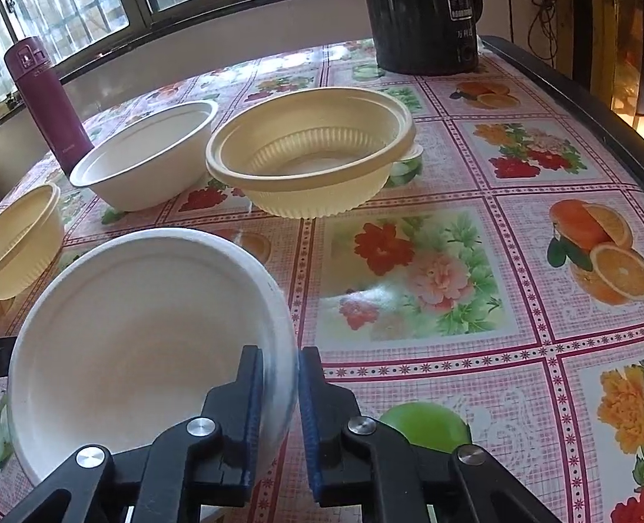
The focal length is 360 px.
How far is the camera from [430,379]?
0.488 ft

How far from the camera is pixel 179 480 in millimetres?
58

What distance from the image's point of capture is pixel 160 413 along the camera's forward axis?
0.150 m

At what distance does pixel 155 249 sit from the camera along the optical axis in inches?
6.25

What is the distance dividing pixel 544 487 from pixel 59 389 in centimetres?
21.7

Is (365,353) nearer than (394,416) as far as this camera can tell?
No

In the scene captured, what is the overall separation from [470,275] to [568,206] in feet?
0.335

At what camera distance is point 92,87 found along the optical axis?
45.57 inches

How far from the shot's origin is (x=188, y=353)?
6.45 inches

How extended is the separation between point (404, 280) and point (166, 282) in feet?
0.400

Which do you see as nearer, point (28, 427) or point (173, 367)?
point (28, 427)

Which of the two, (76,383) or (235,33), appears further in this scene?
(235,33)

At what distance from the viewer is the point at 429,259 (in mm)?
198

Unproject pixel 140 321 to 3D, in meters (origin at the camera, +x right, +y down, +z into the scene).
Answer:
(-0.091, 0.031, 0.166)

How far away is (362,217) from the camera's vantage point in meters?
0.234

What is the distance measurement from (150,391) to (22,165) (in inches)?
78.40

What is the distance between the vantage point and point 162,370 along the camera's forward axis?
16.3 cm

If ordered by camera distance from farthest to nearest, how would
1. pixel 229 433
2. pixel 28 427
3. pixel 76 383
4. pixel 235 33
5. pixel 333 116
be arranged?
1. pixel 235 33
2. pixel 333 116
3. pixel 76 383
4. pixel 28 427
5. pixel 229 433

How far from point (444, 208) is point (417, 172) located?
4.6 centimetres

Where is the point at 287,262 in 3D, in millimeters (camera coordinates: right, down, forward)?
(-20, 0, 216)

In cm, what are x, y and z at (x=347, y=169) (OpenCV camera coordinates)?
(1.4, -4.9, 18.9)

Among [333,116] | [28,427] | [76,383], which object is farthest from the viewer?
[333,116]

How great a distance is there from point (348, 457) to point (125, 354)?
138mm
